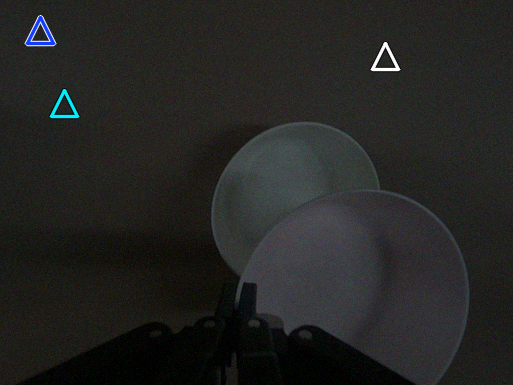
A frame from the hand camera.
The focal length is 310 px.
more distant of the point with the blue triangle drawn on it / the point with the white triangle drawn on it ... point with the white triangle drawn on it
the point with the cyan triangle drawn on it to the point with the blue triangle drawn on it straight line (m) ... 0.043
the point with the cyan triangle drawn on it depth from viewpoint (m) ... 0.199
